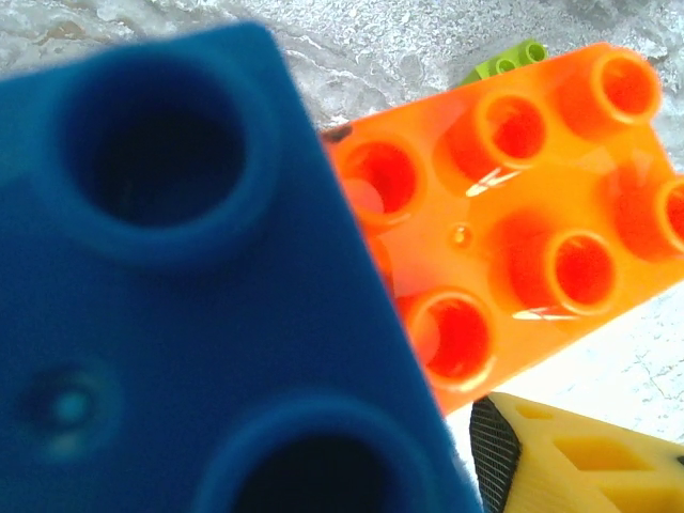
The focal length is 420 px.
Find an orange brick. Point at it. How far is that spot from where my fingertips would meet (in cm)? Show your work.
Where the fingertips would meet: at (353, 414), depth: about 9.3 cm
Orange brick: at (516, 197), depth: about 4.6 cm
Forward = object depth - fingertip depth = 4.6 - 9.3 = -4.7 cm
Right of the fingertips: about 1.7 cm
Down from the fingertips: about -4.2 cm
Total distance = sqrt(forward^2 + right^2 + down^2) = sqrt((-4.7)^2 + 1.7^2 + (-4.2)^2) = 6.5 cm
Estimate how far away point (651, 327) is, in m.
0.177
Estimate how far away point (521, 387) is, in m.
0.158
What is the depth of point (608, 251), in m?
0.044
